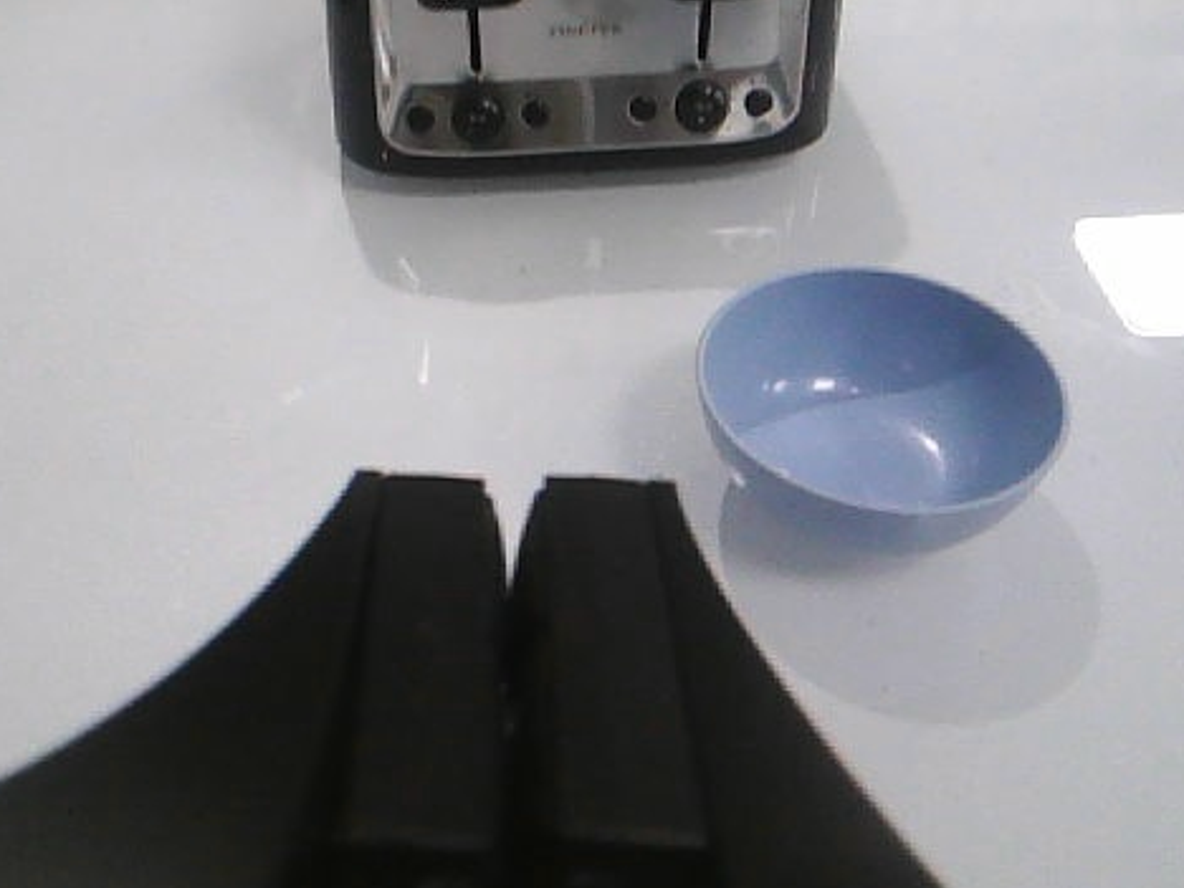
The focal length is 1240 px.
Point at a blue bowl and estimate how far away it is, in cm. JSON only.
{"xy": [881, 403], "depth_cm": 52.2}
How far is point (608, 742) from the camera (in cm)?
7.9
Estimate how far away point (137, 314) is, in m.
0.604
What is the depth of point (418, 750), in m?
0.078
